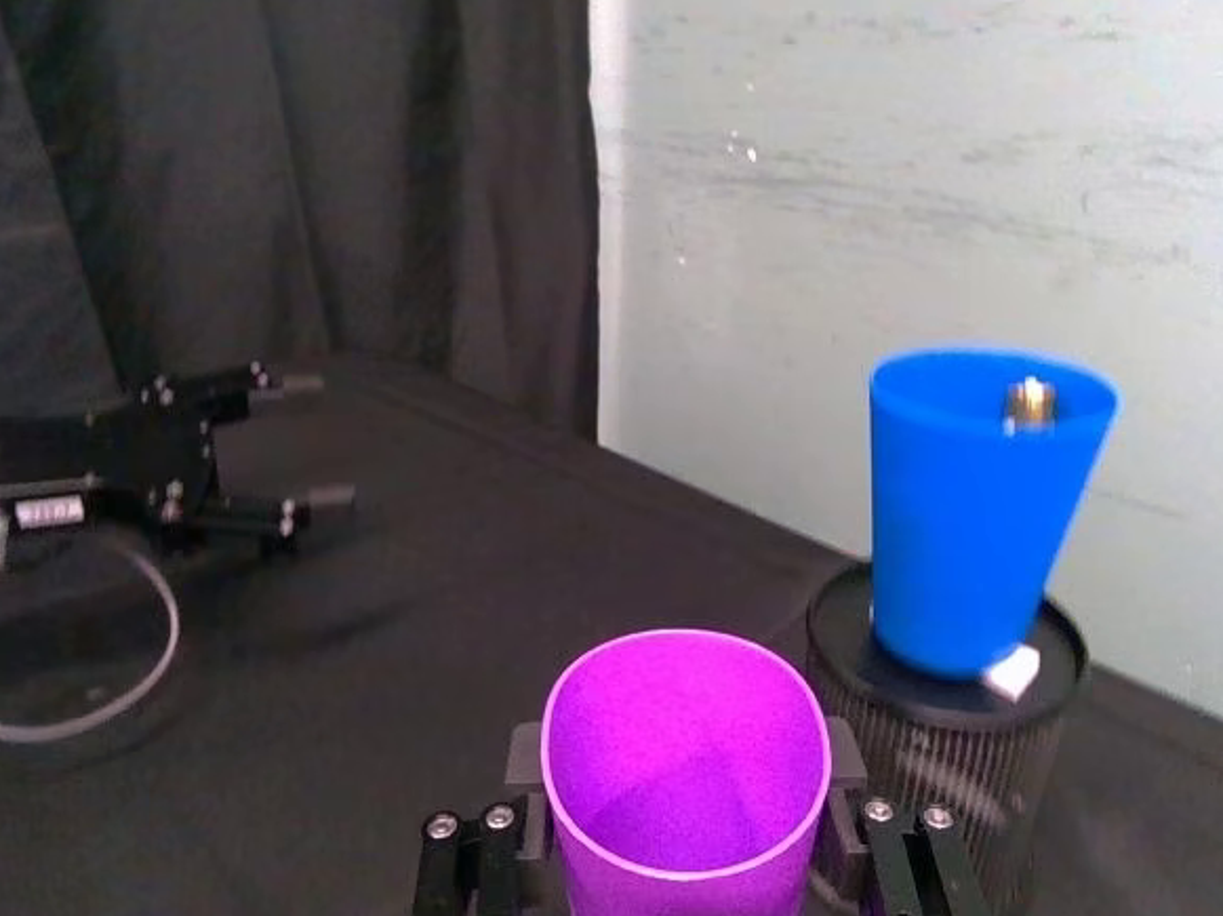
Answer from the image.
Identify whichever of the blue cup located at (973, 493) and the purple cup located at (685, 735) lies farther from the camera.
The blue cup.
What's the real length of the blue cup located at (973, 493), longest dimension? A rough figure will do.
Around 9 cm.
